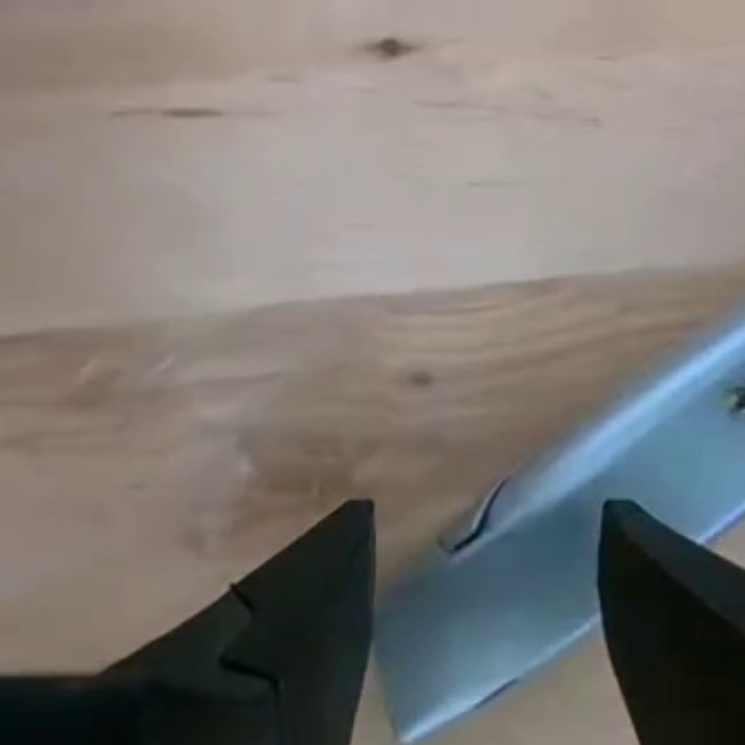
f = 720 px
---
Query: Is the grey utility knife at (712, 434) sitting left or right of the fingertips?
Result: right
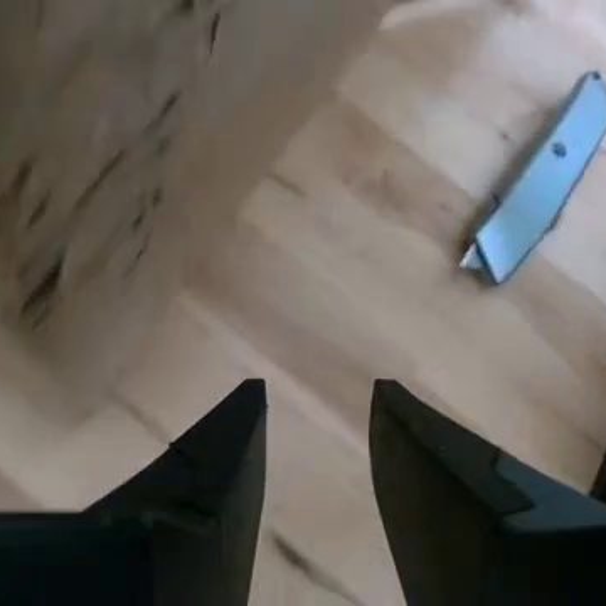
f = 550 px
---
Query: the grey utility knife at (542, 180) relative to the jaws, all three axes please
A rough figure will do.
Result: 12 cm right / 2 cm up / 17 cm forward
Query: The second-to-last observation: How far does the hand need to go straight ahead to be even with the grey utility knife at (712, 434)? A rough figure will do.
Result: ~3 cm
